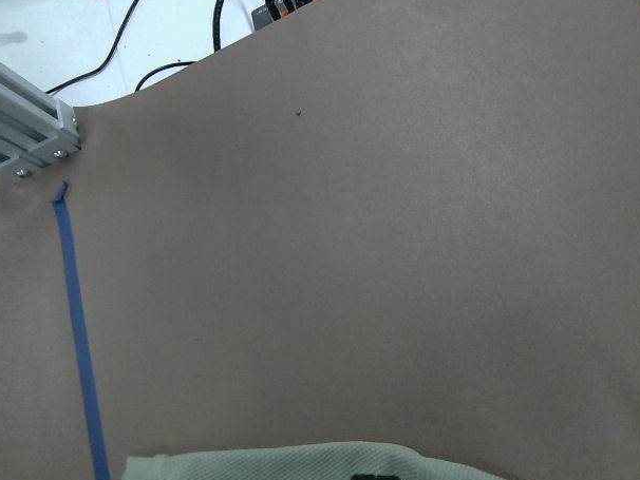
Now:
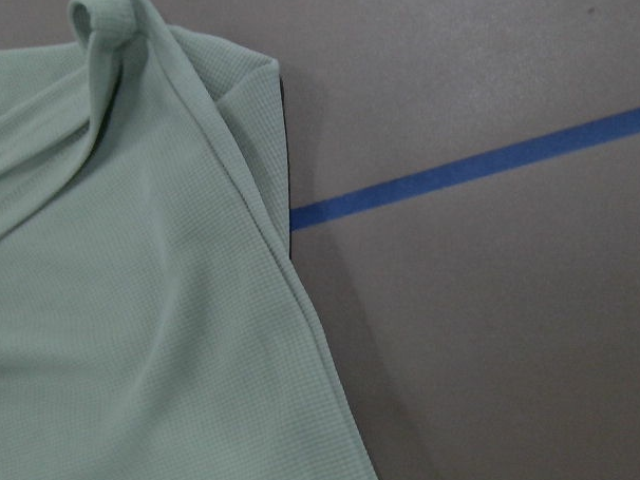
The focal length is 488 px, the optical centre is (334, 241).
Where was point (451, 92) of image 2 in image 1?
out of view
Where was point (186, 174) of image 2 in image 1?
out of view
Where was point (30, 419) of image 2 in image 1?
out of view
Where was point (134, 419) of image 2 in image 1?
out of view
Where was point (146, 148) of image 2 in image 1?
out of view
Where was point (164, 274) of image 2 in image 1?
out of view
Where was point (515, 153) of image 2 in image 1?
out of view
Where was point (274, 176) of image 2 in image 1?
out of view
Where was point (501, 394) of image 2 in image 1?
out of view
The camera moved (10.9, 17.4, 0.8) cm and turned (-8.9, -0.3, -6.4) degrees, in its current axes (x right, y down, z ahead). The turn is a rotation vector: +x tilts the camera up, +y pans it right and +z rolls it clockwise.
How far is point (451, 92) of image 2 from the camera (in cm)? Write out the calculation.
Same point in image 1: out of view, so can't triangulate
Estimated depth ≈ 21.4 cm
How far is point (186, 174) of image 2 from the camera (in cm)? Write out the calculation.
Same point in image 1: out of view, so can't triangulate
Estimated depth ≈ 23.0 cm
